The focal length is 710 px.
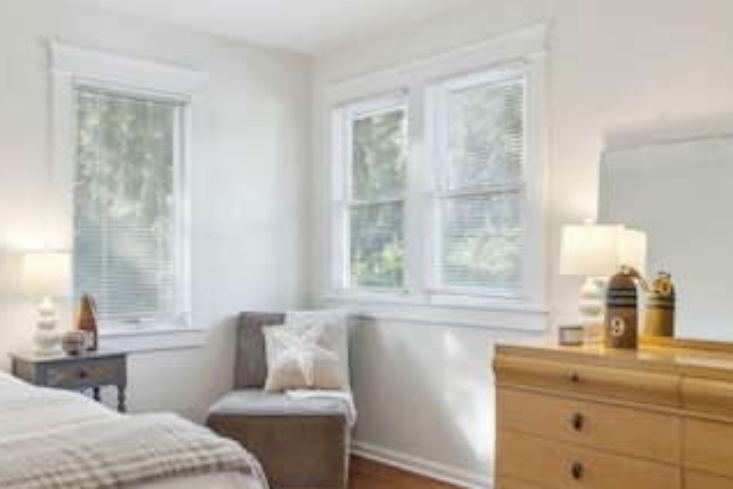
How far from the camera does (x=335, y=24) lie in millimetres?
4169

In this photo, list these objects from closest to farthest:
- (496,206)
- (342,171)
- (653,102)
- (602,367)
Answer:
(602,367)
(653,102)
(496,206)
(342,171)

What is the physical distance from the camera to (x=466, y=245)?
394cm

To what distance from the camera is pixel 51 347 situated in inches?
133

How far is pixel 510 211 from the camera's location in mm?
3745

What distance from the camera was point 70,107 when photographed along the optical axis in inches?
145

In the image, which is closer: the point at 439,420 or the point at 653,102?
the point at 653,102

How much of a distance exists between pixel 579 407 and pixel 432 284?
1.46 meters

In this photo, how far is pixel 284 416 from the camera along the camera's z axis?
3.47 meters

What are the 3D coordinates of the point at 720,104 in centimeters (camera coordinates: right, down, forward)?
(141, -55, 299)

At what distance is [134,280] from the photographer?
3984 mm

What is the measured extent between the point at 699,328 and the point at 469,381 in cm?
125

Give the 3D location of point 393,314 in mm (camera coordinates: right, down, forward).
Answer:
(150, 426, 4200)

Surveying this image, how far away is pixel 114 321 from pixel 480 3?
2.62 metres

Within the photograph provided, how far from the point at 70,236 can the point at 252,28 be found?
161 cm

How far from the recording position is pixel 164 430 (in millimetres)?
1834

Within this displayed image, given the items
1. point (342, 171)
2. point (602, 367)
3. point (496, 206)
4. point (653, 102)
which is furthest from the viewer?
point (342, 171)

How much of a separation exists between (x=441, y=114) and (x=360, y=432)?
1977mm

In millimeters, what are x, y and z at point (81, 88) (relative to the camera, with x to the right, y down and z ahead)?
(-1552, -839, 3802)

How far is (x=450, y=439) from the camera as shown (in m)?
3.86

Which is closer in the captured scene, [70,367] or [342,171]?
[70,367]

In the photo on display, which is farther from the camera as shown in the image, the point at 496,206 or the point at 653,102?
the point at 496,206

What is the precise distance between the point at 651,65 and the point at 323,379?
2.22m
